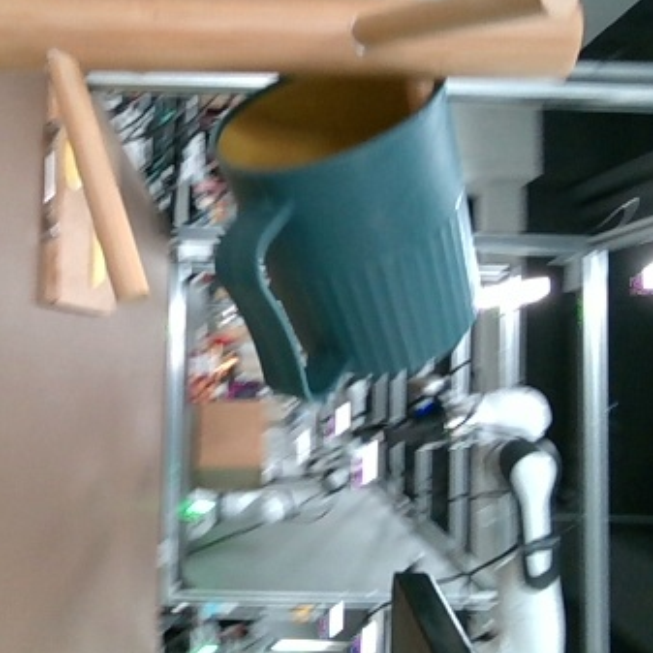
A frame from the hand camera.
How far does the TCP still need to travel forward to reach the level of the central pole at pixel column 97, row 28? Use m. Round it. Format: JSON
=> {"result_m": 0.07}
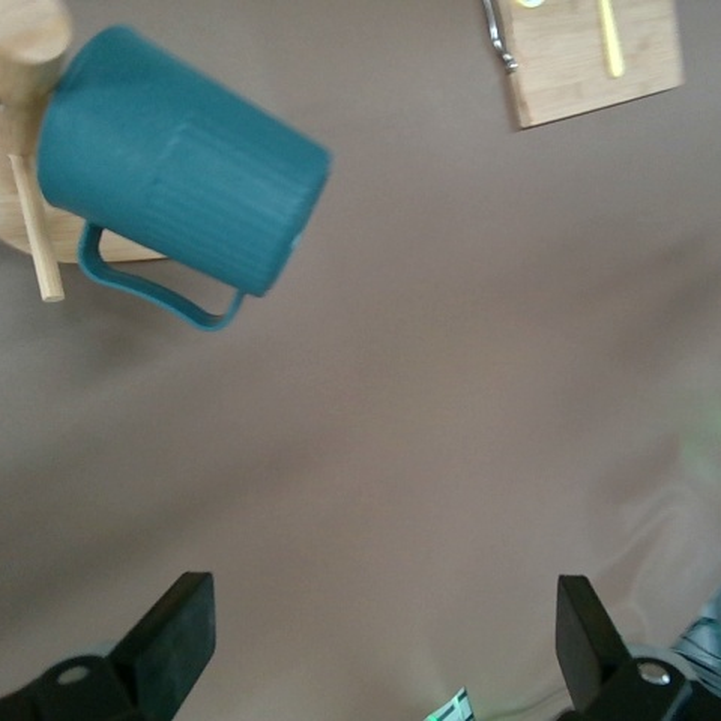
How far does the TCP still need to travel forward to reach the level of the cup at pixel column 181, row 173? Use m. Round it. Format: JSON
=> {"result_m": 0.07}
